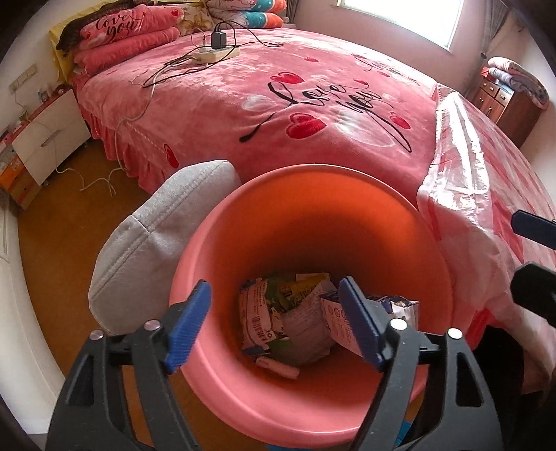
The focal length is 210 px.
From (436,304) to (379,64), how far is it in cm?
99.8

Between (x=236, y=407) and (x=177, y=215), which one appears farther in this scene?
(x=177, y=215)

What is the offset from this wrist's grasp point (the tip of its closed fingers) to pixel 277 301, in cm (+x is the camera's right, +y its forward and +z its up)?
(0.3, 13.8, -6.4)

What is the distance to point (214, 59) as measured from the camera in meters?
0.47

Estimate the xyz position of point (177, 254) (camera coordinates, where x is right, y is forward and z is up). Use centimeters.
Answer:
(-10.4, 21.0, -3.0)

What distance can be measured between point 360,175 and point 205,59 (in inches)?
23.94

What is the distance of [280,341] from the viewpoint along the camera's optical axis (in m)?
0.21

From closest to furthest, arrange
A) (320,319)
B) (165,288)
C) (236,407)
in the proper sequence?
1. (236,407)
2. (165,288)
3. (320,319)

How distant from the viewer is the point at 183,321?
0.08 m

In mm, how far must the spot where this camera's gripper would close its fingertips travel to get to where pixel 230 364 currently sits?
90

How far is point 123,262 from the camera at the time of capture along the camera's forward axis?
0.16 meters

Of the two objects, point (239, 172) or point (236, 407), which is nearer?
point (236, 407)

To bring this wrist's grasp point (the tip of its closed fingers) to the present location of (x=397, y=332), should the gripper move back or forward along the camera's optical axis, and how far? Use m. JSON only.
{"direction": "back", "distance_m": 0.066}

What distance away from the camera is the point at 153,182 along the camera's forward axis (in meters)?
0.53

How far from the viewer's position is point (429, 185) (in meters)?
0.17

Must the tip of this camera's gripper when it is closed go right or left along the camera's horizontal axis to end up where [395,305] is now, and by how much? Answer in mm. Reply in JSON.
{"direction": "right", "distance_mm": 92}

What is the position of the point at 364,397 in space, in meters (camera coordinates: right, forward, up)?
(0.075, 0.124, -0.144)

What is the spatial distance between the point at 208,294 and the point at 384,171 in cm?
23.3

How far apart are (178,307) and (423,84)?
1137 mm

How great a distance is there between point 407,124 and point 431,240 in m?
0.32

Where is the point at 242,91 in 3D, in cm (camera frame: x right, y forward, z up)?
(-6.0, 33.0, 24.7)

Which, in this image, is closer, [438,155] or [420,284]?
[420,284]

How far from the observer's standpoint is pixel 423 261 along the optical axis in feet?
0.53

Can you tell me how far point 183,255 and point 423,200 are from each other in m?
0.21

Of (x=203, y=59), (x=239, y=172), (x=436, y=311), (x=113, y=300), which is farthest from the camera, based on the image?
(x=203, y=59)

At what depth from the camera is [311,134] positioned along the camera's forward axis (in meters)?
0.26

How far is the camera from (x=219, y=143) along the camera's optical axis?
0.30 meters
